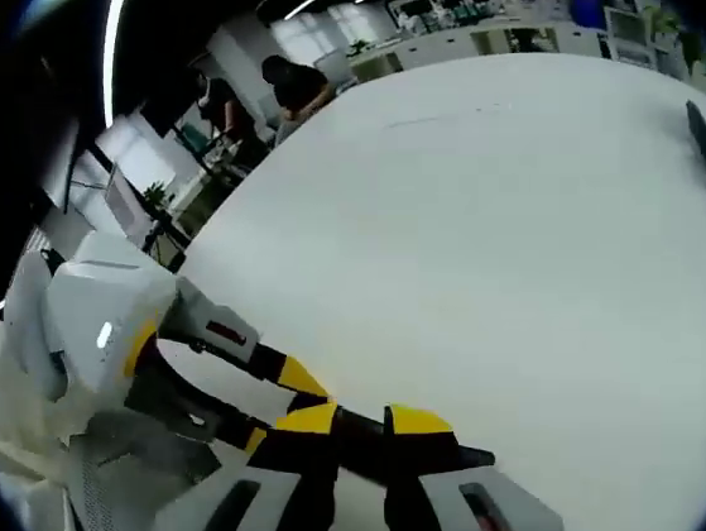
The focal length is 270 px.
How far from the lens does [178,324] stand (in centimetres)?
13.1

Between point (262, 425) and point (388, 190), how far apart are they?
0.287 metres

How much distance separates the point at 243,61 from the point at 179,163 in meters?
1.560

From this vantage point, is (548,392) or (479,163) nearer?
(548,392)

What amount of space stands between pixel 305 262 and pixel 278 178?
0.346 m

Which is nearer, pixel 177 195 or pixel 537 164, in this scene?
pixel 537 164

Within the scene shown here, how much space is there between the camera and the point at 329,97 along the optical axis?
1.749 meters

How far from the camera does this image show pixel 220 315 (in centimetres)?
15.0

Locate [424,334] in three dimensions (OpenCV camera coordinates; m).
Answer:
(0.052, 0.050, 0.185)

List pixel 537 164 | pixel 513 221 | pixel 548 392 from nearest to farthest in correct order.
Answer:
pixel 548 392 → pixel 513 221 → pixel 537 164

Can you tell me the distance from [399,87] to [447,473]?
0.863m

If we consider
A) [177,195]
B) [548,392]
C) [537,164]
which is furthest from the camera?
[177,195]

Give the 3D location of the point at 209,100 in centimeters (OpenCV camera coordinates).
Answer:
(-127.6, -147.1, 177.3)

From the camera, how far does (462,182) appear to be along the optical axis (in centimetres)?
26.5

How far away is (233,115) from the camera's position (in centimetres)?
187.6

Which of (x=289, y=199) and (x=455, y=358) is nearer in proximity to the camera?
(x=455, y=358)

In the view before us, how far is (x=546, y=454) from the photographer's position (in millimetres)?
92

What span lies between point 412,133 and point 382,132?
0.282 ft

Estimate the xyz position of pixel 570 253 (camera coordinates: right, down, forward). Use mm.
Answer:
(169, -12, 157)

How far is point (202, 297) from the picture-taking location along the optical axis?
0.145m

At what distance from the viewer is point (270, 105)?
7.525ft

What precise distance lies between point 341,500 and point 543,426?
138mm

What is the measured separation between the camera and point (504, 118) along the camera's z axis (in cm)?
31.2
